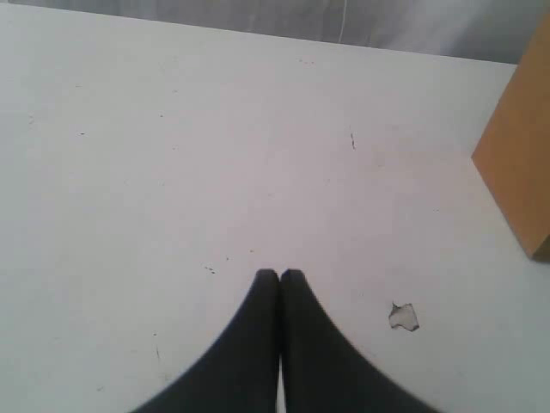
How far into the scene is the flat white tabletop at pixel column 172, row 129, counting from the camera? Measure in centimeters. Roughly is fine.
I'd estimate 43 cm.
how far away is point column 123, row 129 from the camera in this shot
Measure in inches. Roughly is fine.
That's 17 in.
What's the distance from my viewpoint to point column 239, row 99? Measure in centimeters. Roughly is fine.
Estimated at 50 cm.
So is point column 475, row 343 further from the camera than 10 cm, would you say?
yes
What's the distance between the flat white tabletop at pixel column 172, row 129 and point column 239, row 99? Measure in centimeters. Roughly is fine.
~10 cm
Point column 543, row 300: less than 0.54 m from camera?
yes
